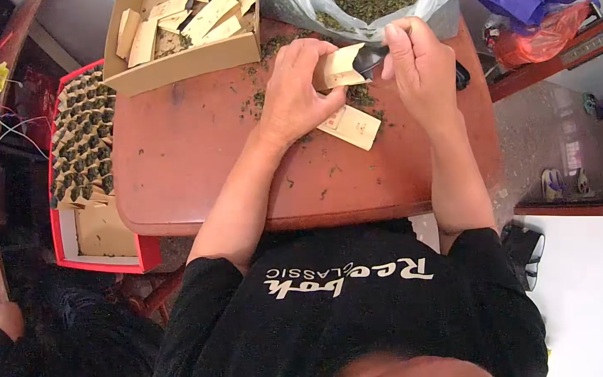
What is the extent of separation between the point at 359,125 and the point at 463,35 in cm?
35.5

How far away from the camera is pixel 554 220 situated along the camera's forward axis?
1.030m

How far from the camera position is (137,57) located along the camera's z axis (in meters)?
0.359

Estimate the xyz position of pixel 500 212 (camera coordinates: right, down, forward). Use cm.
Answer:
(122.7, 18.2, 124.2)

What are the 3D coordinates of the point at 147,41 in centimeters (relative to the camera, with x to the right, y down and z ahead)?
(-29.7, -26.5, 36.0)

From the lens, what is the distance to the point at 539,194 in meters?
1.239

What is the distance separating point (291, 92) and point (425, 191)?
0.902 feet

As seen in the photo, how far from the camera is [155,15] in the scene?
36.5 cm

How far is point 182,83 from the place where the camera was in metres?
0.379

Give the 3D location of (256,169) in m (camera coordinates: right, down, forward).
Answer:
(-0.057, -0.023, 0.318)

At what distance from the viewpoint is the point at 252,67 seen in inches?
14.98

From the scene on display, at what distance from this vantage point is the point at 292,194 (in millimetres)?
387

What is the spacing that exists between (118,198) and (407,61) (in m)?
0.498

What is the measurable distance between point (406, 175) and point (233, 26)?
377 mm

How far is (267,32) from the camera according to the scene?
0.384m

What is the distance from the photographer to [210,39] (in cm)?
36.8
